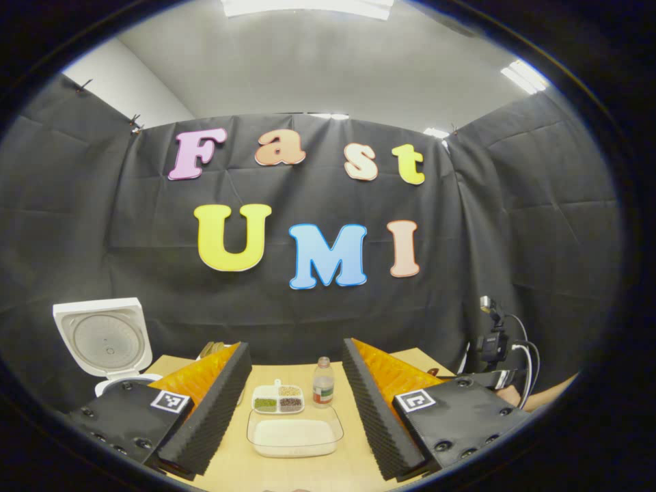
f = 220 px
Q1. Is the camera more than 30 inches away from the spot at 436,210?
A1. Yep

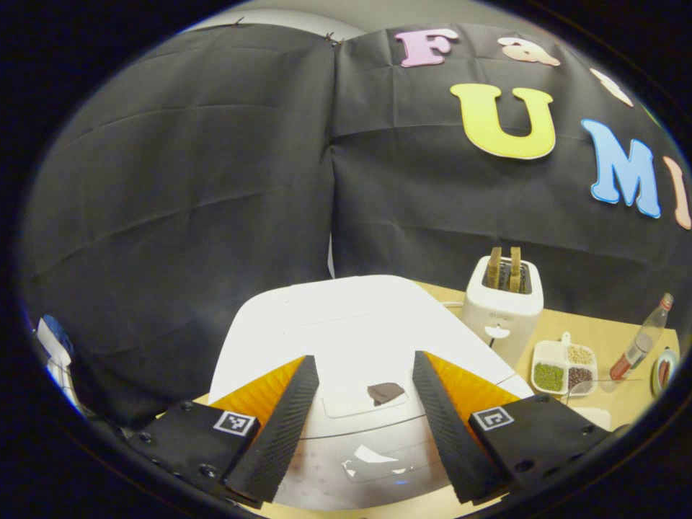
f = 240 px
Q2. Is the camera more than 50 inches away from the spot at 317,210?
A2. Nope

